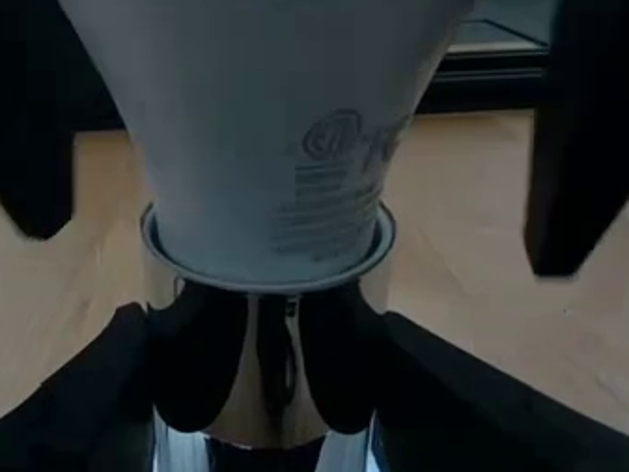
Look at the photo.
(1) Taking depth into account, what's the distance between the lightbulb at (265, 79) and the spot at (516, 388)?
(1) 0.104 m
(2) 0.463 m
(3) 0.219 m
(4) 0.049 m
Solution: (4)
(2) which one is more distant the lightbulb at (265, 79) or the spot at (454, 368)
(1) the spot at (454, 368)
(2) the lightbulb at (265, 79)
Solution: (1)
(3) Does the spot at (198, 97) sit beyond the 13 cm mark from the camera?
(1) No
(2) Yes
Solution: (1)
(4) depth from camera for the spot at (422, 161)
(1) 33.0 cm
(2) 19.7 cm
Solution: (1)
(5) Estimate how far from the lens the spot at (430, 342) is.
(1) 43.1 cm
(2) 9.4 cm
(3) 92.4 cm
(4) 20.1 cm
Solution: (2)
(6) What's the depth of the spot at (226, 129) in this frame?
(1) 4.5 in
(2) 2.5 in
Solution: (2)
